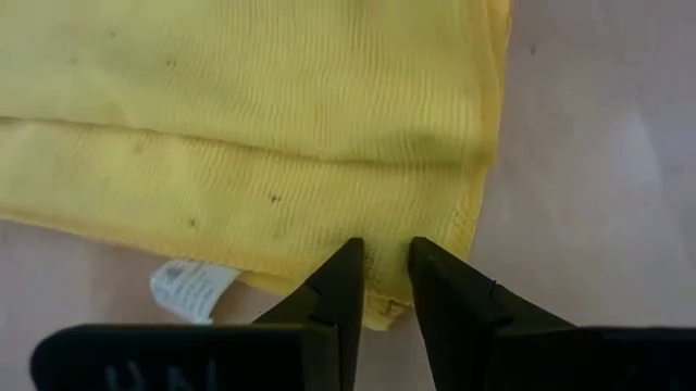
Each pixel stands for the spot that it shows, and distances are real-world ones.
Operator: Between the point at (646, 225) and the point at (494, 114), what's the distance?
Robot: 5.5 cm.
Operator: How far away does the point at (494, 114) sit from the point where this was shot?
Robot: 10.6 cm.
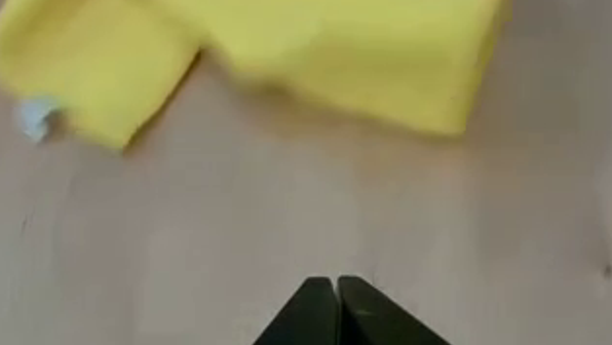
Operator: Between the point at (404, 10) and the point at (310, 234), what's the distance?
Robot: 9.9 cm.
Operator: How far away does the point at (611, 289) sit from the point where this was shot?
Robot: 23.7 cm.
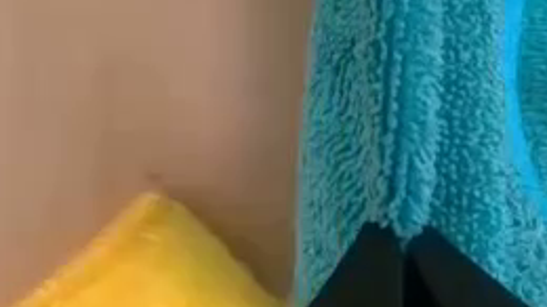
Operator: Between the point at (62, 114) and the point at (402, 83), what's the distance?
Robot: 7.4 cm.
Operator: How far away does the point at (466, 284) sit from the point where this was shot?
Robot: 7.7 cm.
